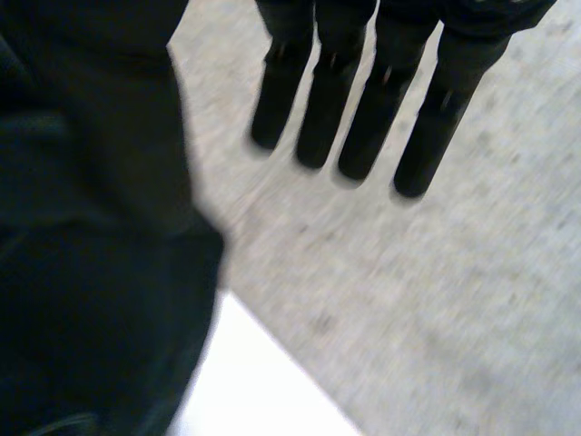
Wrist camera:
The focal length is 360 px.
Question: How far off is point (520,367) from whoever took this picture, in millimetres? No need to be exact. Leave out the unit.
Answer: 423

Question: Tell me: point (231,275) or point (398,411), which is nearer the camera?
Answer: point (398,411)

Question: Could you estimate how far point (341,362) is from the camera, in millimetres? No need to be exact. Leave out the unit.
Answer: 484

Question: quick q: point (289,161) under 320 mm from the cam?
Answer: No.

